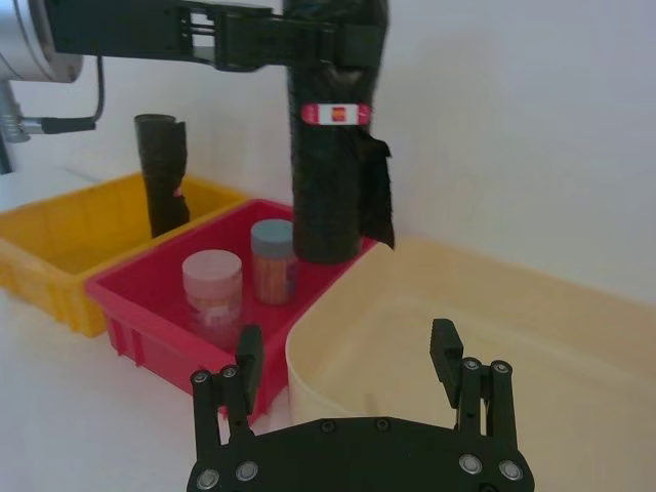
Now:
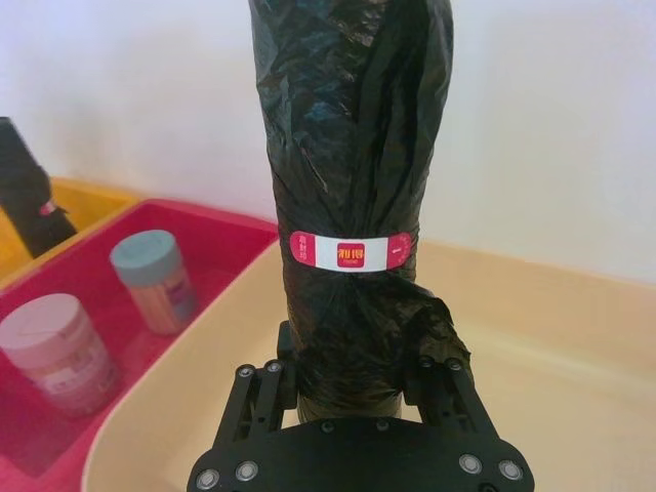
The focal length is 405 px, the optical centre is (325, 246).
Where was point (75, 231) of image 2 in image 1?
[189, 215]
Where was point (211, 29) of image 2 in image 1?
hidden
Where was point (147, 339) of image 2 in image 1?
[252, 306]
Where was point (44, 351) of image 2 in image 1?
[217, 287]
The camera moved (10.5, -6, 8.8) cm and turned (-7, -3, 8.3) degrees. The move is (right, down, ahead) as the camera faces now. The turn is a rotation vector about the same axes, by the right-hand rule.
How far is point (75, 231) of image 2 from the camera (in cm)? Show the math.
Match in image 1: (189, 215)
Lens distortion: small
With the camera's turn undone = (189, 215) rotated by (7, 3, -8.3) degrees = (204, 184)
Disparity in x = 204 − 75 = 129 px
Pixels from centre = 204 − 325 = -121 px
Depth = (focal length × move right − pixels from centre × move ahead) / disparity = (405 × 10.5 − (-121) × 8.8) / 129 = (4252.5 − (-1064.8)) / 129 = 5317.3 / 129 = 41.2 cm
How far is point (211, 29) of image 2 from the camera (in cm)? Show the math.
Match in image 1: hidden, so can't triangulate
Depth ≈ 26.5 cm
